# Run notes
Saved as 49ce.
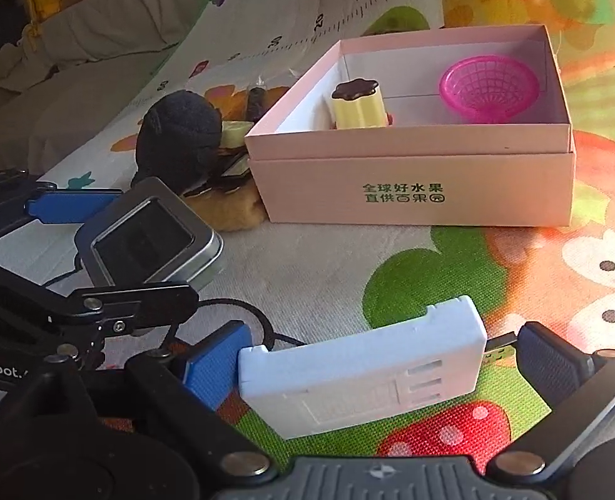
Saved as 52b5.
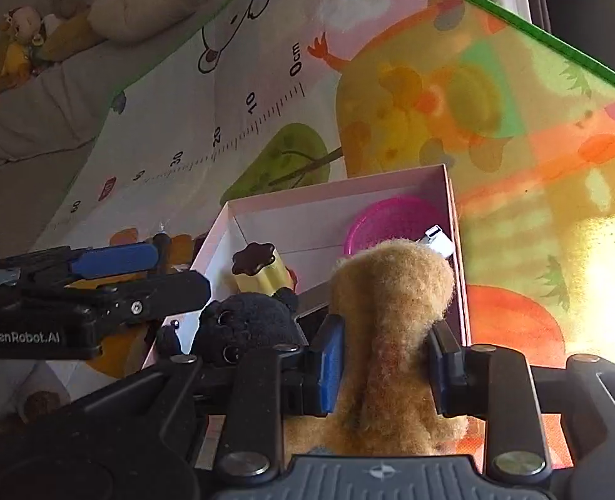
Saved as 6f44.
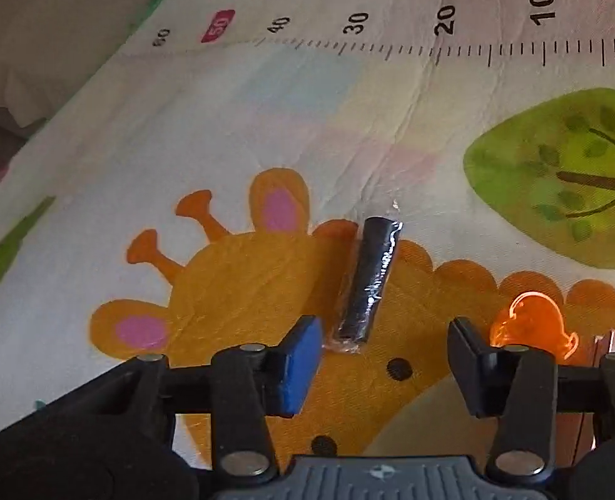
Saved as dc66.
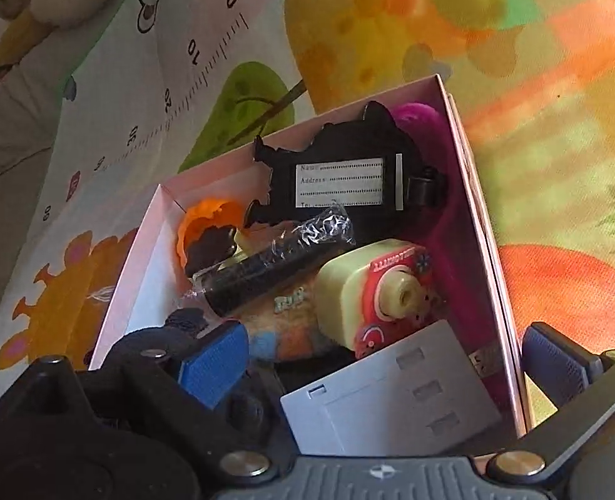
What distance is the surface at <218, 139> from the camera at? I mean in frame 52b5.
about 69.3 cm
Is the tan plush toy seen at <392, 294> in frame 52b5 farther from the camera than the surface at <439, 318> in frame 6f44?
nope
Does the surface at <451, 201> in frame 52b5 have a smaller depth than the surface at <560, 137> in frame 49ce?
nope
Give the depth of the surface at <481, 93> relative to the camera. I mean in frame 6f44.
about 34.2 cm
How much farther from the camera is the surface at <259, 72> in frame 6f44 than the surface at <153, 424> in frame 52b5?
35.9 cm
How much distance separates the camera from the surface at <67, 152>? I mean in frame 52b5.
about 144.4 cm
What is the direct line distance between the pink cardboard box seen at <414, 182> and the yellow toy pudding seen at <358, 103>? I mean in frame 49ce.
about 13.3 cm
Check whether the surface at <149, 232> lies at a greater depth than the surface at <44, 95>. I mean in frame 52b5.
nope
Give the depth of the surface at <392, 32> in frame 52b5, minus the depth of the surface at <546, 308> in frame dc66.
26.8 cm
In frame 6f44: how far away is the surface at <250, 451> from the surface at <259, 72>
about 41.7 cm
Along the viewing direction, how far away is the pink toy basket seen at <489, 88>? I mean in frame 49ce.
about 34.6 cm
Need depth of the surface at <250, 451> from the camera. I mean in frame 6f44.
about 6.2 cm
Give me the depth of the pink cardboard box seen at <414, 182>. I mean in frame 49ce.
about 26.2 cm
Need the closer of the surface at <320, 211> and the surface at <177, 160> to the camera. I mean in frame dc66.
the surface at <320, 211>
